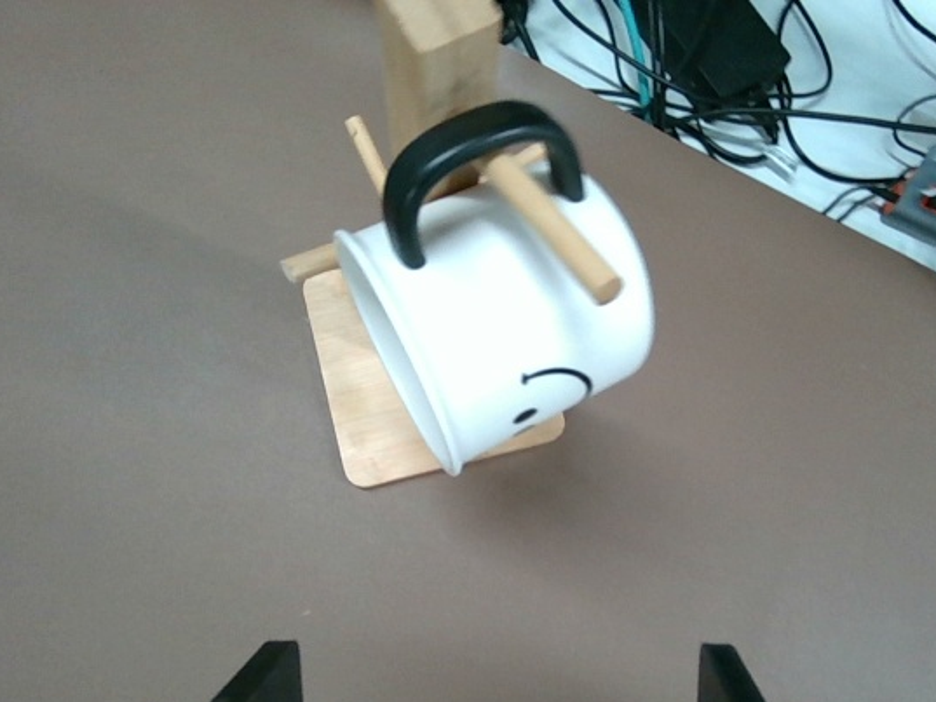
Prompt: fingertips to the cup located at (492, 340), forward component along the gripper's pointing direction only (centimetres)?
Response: 5.5

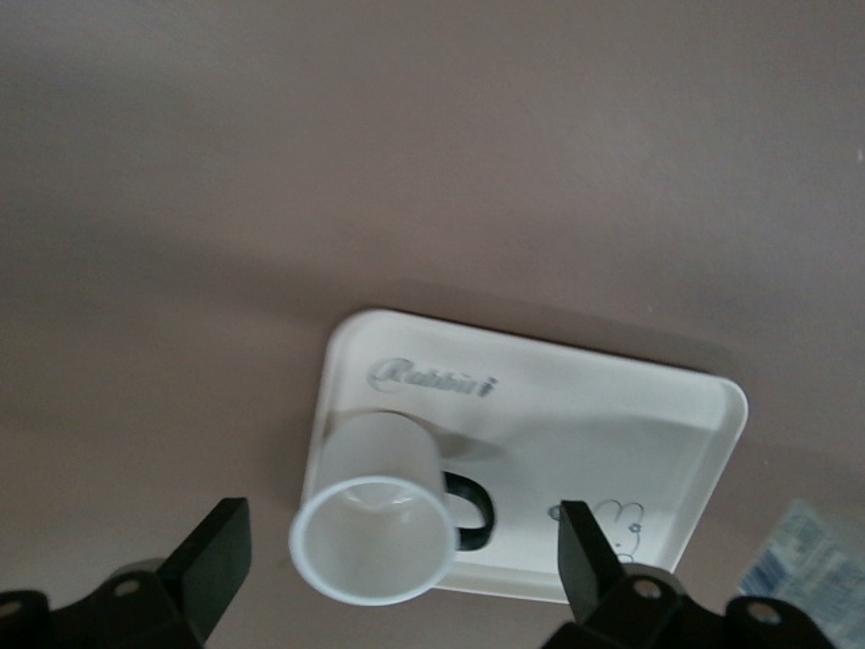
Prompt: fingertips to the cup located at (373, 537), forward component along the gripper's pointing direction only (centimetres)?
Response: 18.0

